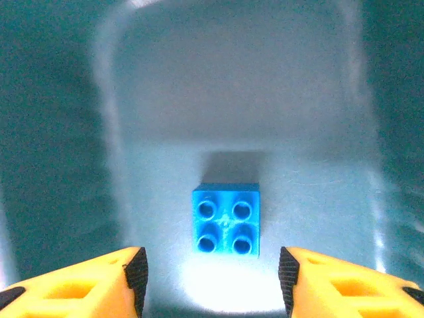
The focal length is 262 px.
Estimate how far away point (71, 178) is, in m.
0.12
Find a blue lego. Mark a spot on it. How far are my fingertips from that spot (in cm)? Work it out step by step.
Where the fingertips would meet: pixel (213, 260), depth ≈ 9.3 cm
Blue lego: pixel (227, 219), depth ≈ 11.8 cm
Forward = object depth − fingertip depth = 11.8 − 9.3 = 2.5 cm
Right of the fingertips ≈ 0.6 cm
Down from the fingertips ≈ -0.9 cm
Total distance = √(forward² + right² + down²) = √(2.5² + 0.6² + (-0.9)²) = 2.7 cm
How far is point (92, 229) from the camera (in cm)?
12.7
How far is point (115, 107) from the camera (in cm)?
14.1
